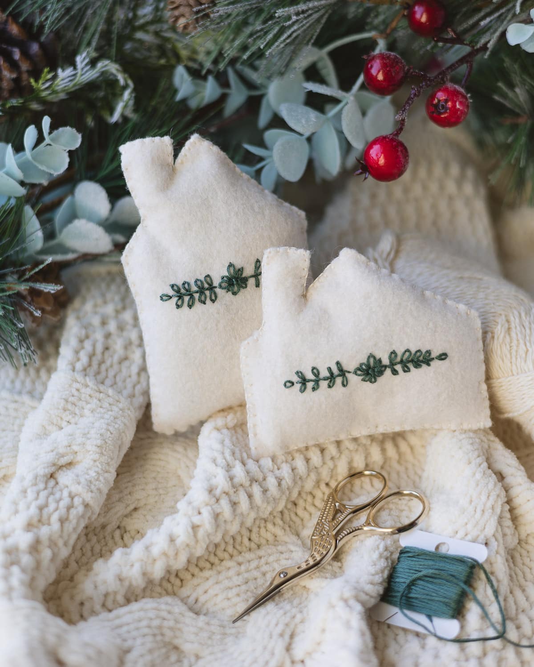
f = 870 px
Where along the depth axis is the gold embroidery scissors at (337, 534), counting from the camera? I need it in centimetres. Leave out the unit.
34.4
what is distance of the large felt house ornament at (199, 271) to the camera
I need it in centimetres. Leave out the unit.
35.1
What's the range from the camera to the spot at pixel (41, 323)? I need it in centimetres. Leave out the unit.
39.6
